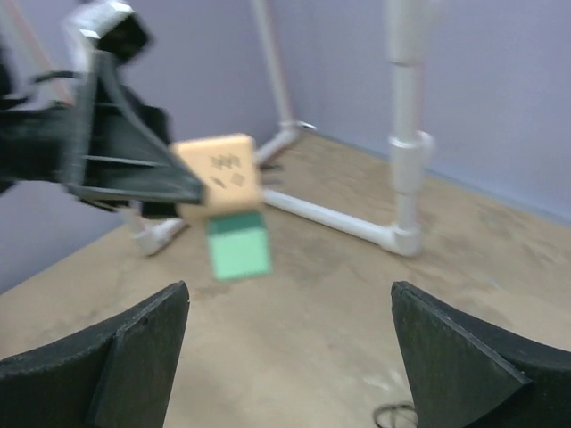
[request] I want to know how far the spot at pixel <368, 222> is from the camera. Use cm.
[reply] 54
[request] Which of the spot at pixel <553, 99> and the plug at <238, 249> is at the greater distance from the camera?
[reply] spot at pixel <553, 99>
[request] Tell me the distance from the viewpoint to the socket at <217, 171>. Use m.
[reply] 0.27
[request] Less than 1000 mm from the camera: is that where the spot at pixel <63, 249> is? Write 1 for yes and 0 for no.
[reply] 1
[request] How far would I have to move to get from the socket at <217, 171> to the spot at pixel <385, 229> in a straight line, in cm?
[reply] 31
